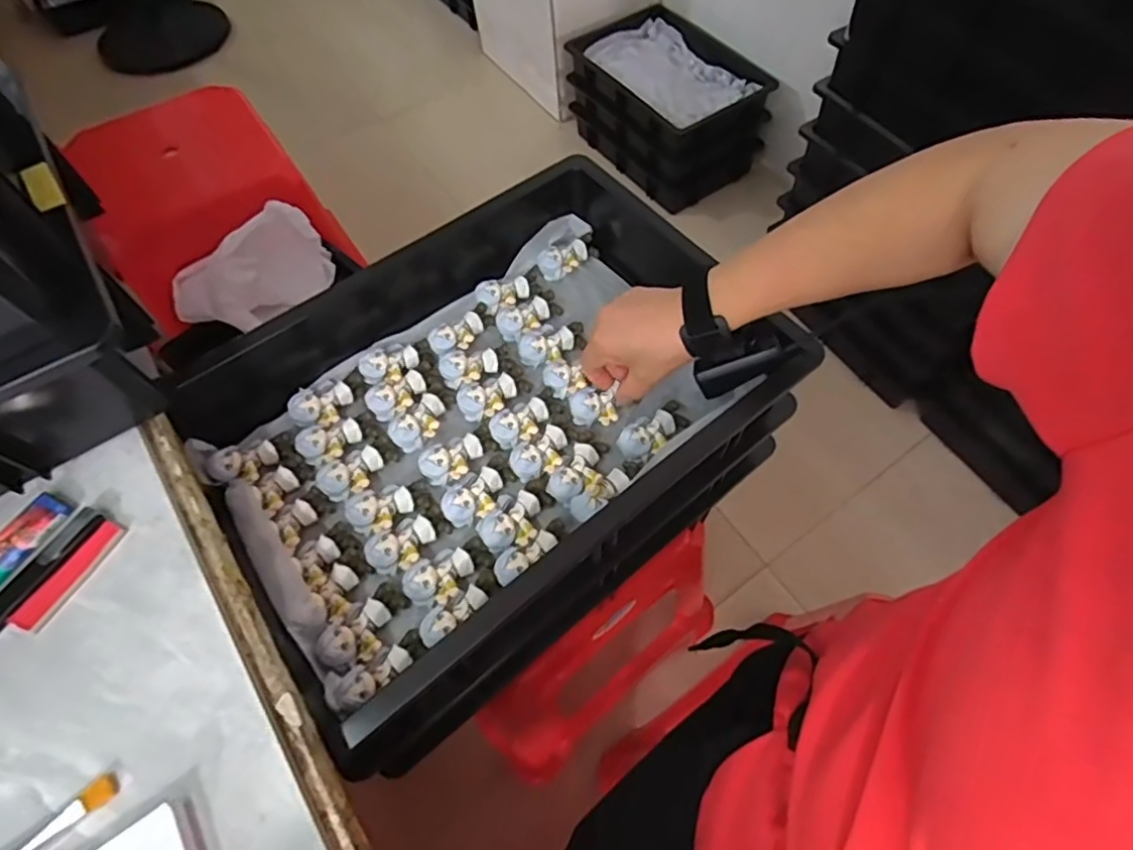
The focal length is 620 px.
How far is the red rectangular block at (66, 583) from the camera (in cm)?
34.9
